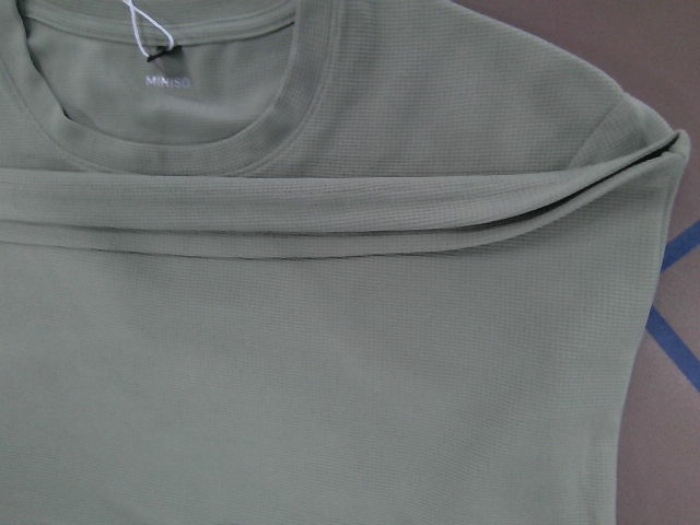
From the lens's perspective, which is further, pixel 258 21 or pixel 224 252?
pixel 224 252

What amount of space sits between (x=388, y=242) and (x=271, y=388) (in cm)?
11.3

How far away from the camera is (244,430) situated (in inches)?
12.18

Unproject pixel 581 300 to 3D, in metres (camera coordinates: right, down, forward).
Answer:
(0.120, 0.021, 0.265)

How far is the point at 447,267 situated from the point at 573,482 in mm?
140

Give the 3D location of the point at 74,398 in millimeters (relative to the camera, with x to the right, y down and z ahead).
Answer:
(-179, 89, 326)

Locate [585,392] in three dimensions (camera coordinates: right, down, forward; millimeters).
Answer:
(126, 71, 273)

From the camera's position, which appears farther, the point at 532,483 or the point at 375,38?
the point at 532,483

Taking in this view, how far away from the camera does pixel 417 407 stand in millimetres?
290

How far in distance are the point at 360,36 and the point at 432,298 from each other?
14.3 centimetres

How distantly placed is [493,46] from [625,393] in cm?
19.3

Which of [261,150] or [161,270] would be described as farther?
[161,270]

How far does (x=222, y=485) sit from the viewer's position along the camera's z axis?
0.319m

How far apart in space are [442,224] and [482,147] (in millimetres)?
45

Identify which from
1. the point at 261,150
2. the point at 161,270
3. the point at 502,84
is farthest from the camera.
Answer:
the point at 161,270

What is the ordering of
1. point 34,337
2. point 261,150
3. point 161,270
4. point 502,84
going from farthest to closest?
point 34,337
point 161,270
point 261,150
point 502,84

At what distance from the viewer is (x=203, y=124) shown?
28.2cm

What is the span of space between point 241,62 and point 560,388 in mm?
247

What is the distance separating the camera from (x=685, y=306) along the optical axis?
257mm

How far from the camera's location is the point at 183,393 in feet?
1.024

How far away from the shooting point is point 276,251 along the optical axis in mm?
287

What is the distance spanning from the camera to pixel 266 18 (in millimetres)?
267

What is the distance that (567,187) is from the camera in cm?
25.0
